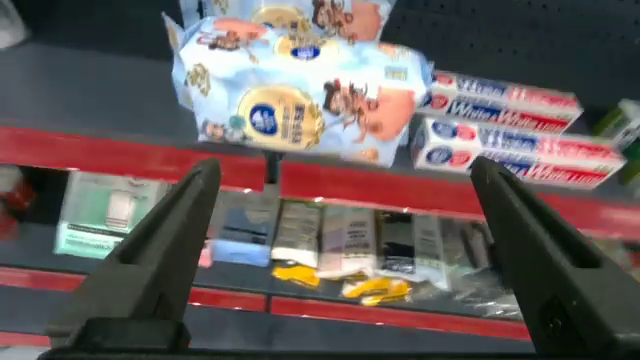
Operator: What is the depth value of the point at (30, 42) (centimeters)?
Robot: about 42.0 cm
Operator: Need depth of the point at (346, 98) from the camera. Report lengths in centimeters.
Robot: about 28.2 cm
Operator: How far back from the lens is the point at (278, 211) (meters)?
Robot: about 0.757 m
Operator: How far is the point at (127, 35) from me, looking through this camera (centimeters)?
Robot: about 45.8 cm
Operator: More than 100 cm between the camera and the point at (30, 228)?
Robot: no
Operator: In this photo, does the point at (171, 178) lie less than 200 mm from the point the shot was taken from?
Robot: no
